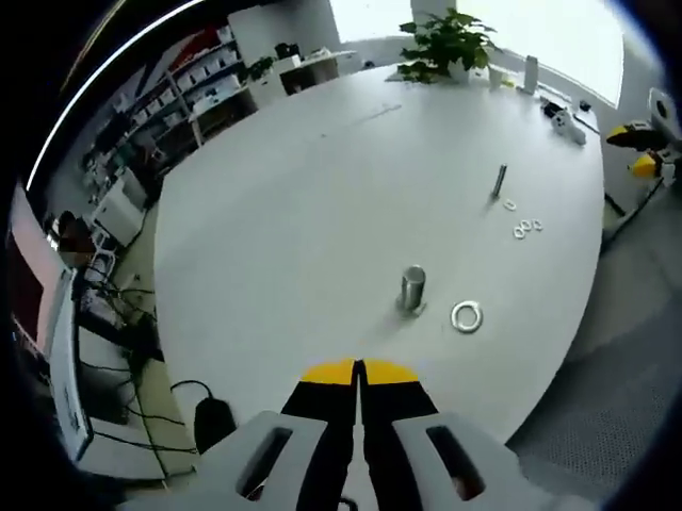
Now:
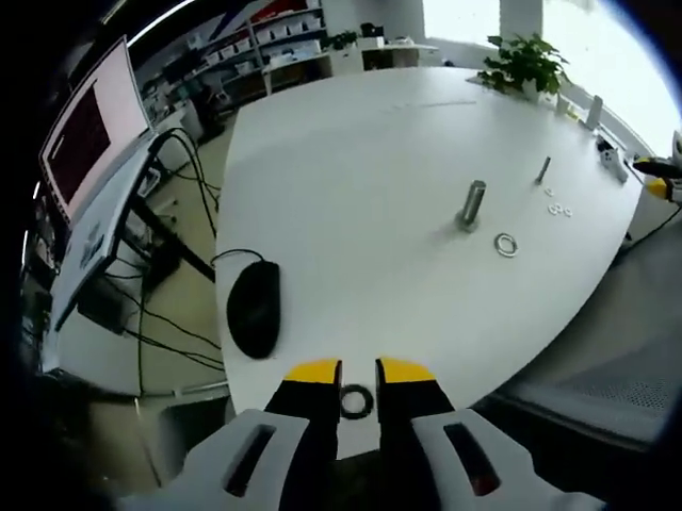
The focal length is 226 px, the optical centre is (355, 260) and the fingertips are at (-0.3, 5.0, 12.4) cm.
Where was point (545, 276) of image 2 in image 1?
[520, 336]
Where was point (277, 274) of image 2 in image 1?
[227, 409]
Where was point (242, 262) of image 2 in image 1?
[195, 395]
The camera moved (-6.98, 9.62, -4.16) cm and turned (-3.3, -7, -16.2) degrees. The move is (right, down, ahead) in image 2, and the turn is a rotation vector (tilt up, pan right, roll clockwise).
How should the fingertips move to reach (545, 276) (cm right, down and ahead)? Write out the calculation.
Match in image 1: (520, 336)
Lens distortion: too large to triangulate
Depth ~ 20.8 cm
Right of the camera ~ 23.7 cm
Down from the camera ~ 2.0 cm
From the fingertips = (right, down, depth) - fingertips = (23.7, 2.0, 20.8) - (-0.3, 5.0, 12.4) = (24.0, -3.0, 8.4) cm
Between the fingers? no
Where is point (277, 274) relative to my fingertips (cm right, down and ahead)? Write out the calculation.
Match in image 1: (227, 409)
Lens distortion: too large to triangulate
Depth ~ 24.8 cm
Right of the camera ~ -9.0 cm
Down from the camera ~ 1.6 cm
From the fingertips = (right, down, depth) - fingertips = (-9.0, 1.6, 24.8) - (-0.3, 5.0, 12.4) = (-8.7, -3.4, 12.4) cm
Between the fingers? no
